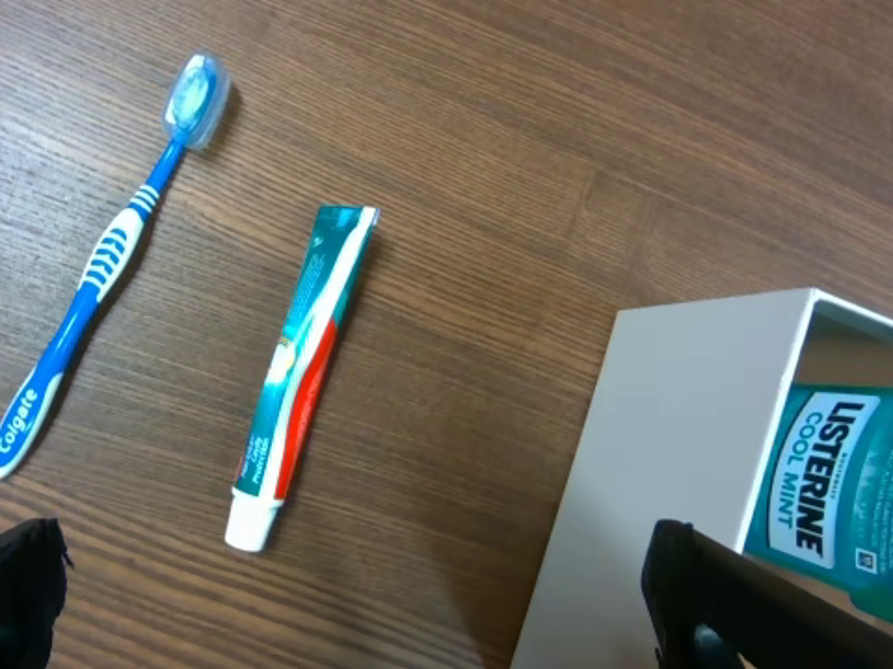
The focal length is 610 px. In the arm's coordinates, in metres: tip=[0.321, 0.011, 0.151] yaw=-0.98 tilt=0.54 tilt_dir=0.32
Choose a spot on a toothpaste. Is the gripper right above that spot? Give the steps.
Toothpaste: at (289, 398)
Where the gripper would land: (297, 443)
Gap right in the image ≈ -0.004 m
Gap up in the image ≈ 0.018 m
Image right, in the arm's axes = (cos(yaw), sin(yaw)) = (cos(-0.98), sin(-0.98)) = (0.557, -0.830)
Image up, in the arm's axes = (-sin(yaw), cos(yaw)) = (0.830, 0.557)
Move = gap right · image right + gap up · image up = -0.004 · (0.557, -0.830) + 0.018 · (0.830, 0.557) = (0.013, 0.013) m
New position = tip + move = (0.321, 0.011) + (0.013, 0.013) = (0.334, 0.024) m
Distance to move = √(0.013² + 0.013²) = 0.018 m
Lined up (within 0.02 m)? 0.018 < 0.02, so yes
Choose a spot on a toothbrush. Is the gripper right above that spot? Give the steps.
Toothbrush: at (194, 110)
Where the gripper would land: (297, 443)
Gap right in the image ≈ -0.042 m
Gap up in the image ≈ 0.129 m
Image right, in the arm's axes = (cos(yaw), sin(yaw)) = (cos(-0.98), sin(-0.98)) = (0.557, -0.830)
Image up, in the arm's axes = (-sin(yaw), cos(yaw)) = (0.830, 0.557)
Move = gap right · image right + gap up · image up = -0.042 · (0.557, -0.830) + 0.129 · (0.830, 0.557) = (0.084, 0.107) m
New position = tip + move = (0.321, 0.011) + (0.084, 0.107) = (0.405, 0.118) m
Distance to move = √(0.084² + 0.107²) = 0.136 m
Lined up (within 0.02 m)? 0.136 ≥ 0.02, so no
